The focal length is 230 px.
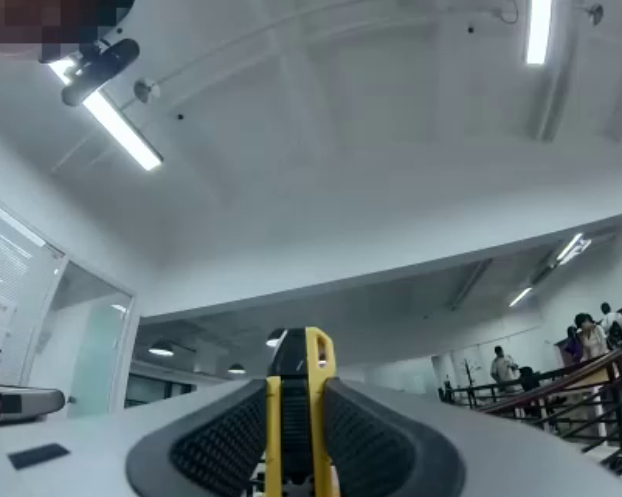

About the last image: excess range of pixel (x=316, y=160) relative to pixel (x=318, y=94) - 61 cm
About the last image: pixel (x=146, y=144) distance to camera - 154 cm
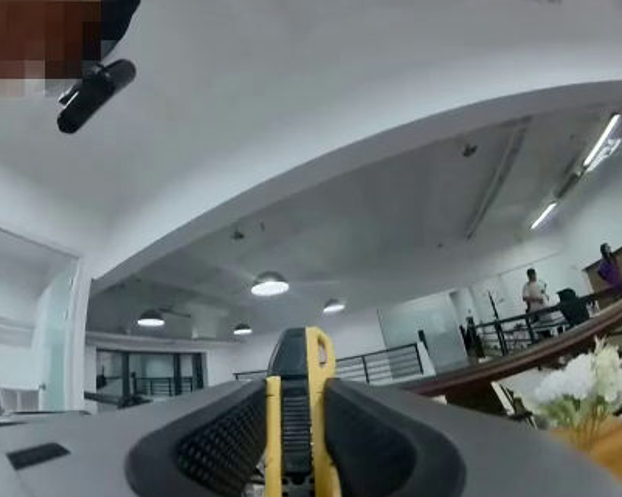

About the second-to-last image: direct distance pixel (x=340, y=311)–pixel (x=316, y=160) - 452 cm
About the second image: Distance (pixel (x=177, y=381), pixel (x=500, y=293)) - 977 cm
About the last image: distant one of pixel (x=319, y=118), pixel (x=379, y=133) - pixel (x=319, y=118)
